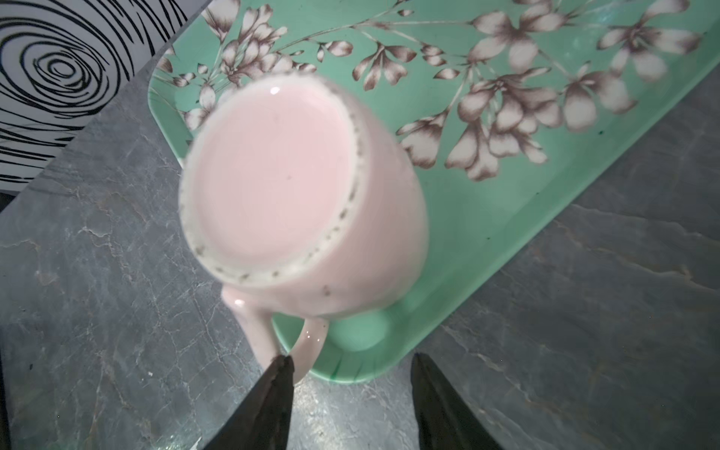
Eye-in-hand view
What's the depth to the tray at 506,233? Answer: About 133 mm.
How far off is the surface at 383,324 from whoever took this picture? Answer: About 144 mm from the camera.
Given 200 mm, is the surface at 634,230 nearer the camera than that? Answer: yes
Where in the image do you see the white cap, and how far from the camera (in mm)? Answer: The camera can't see the white cap from here.
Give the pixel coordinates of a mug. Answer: 280,183
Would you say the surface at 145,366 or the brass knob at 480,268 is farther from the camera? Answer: I can't tell, because I don't see any brass knob.
